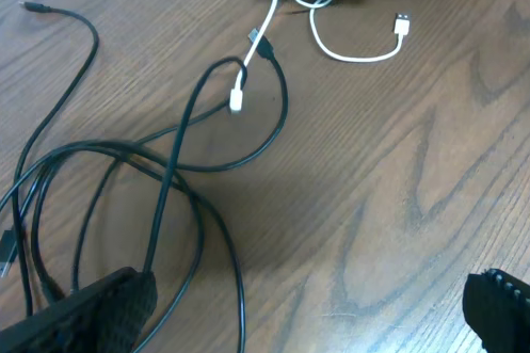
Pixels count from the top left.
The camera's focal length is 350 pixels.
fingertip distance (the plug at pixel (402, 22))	340 mm.
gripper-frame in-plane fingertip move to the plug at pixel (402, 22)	96 mm right; 48 mm up.
